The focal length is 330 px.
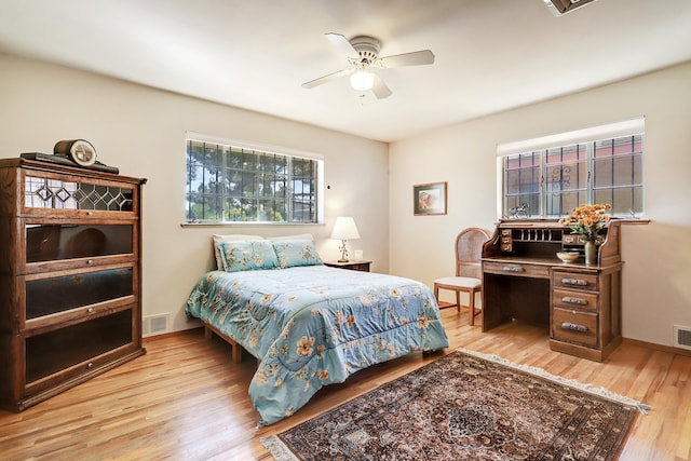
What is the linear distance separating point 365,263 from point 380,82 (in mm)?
2469

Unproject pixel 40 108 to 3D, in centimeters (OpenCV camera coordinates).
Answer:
(-251, -101, 273)

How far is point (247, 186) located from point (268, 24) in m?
2.07

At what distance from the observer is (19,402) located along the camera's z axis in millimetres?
1983

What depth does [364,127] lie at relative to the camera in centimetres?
462

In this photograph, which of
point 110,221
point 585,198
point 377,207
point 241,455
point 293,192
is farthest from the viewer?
point 377,207

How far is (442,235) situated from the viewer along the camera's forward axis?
4668 millimetres

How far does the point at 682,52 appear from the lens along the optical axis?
2.62 meters

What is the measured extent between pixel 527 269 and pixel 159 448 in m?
3.19

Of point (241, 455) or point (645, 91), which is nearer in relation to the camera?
point (241, 455)

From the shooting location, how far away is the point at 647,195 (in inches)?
119

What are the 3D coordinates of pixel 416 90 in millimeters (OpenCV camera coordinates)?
(710, -1410, 3326)

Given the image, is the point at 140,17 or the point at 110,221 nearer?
the point at 140,17

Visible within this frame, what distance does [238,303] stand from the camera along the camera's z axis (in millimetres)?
2629

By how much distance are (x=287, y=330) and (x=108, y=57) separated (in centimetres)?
263

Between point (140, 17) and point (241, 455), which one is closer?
point (241, 455)

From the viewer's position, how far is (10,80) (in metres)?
2.61

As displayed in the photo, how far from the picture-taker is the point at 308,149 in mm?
4465

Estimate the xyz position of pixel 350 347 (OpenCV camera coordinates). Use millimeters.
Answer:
(33, 791, 2246)

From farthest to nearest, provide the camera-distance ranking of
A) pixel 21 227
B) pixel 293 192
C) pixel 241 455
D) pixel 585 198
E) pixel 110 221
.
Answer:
1. pixel 293 192
2. pixel 585 198
3. pixel 110 221
4. pixel 21 227
5. pixel 241 455

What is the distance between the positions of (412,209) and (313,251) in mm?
1876

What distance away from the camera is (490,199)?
13.6 ft

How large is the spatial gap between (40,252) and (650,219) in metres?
4.86
